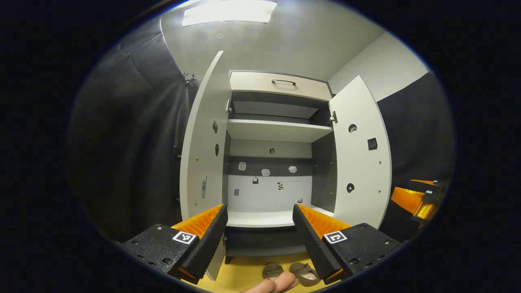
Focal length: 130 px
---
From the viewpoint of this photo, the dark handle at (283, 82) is 55.5 centimeters away.
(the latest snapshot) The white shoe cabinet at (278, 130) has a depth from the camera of 59.5 centimeters.
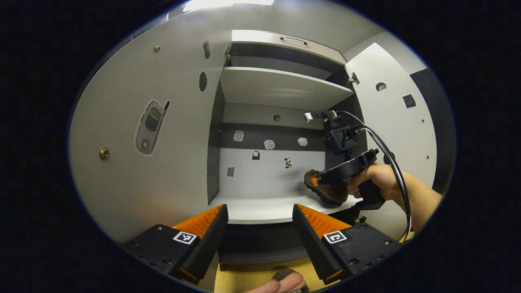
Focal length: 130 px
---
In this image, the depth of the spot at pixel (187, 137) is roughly 15.9 centimeters.
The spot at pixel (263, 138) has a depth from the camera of 56.5 centimeters.
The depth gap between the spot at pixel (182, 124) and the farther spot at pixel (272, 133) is 43.4 centimeters.
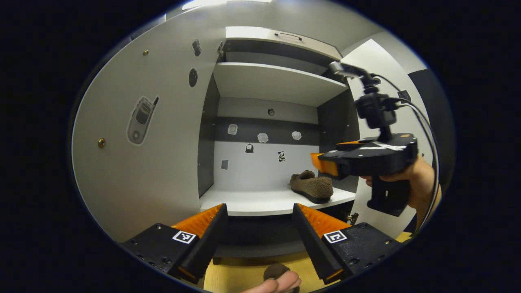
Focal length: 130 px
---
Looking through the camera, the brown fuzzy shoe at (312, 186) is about 33.1 centimeters away.
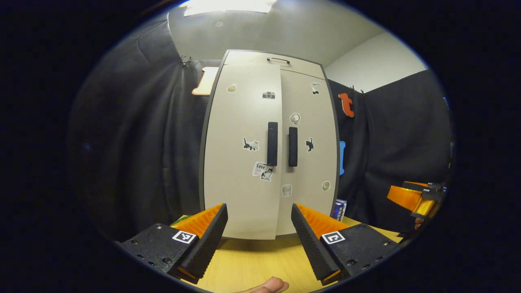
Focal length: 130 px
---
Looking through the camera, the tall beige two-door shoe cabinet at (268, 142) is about 40.5 centimeters away.
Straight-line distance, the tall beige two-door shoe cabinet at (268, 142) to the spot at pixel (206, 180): 24.7 centimeters.
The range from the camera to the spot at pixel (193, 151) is 76.4 centimeters.
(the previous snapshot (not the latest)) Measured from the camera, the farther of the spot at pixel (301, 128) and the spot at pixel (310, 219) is the spot at pixel (301, 128).
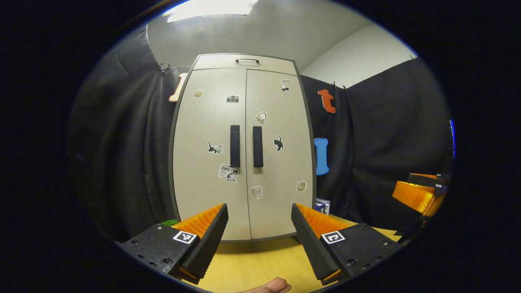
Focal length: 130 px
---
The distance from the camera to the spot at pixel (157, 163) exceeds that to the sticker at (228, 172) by 25.8 centimeters.
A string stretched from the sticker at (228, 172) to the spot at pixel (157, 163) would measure 63.0 centimeters.
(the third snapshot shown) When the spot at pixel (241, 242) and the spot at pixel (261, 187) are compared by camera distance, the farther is the spot at pixel (261, 187).
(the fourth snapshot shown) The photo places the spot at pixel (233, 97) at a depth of 43.9 centimeters.
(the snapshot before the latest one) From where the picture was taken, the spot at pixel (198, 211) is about 72.3 centimeters away.
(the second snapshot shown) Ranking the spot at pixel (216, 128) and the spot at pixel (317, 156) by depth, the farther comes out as the spot at pixel (317, 156).
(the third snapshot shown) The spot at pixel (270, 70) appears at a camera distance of 34.6 centimeters.
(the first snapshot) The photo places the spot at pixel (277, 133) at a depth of 64.1 centimeters.
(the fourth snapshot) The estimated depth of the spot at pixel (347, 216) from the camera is 97.0 centimeters.
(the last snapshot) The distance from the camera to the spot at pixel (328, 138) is 103.0 centimeters.
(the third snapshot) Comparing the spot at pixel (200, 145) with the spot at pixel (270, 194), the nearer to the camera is the spot at pixel (200, 145).
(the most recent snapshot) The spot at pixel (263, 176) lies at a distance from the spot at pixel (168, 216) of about 80.1 centimeters.
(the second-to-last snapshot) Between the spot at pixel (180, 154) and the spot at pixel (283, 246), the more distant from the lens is the spot at pixel (180, 154).
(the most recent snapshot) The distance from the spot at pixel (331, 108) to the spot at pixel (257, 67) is 87.1 centimeters.
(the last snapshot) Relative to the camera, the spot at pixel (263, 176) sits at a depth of 42.9 centimeters.
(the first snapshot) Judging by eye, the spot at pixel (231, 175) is 70.6 centimeters from the camera.
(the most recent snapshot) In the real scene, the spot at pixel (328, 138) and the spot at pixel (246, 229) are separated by 102.0 centimeters, point to point.
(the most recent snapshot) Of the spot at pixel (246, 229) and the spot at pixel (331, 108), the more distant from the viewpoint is the spot at pixel (331, 108).
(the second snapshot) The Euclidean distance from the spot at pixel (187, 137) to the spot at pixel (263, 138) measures 42.4 centimeters.
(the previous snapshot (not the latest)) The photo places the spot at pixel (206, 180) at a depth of 38.8 centimeters.
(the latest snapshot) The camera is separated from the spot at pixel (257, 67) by 51.9 centimeters.
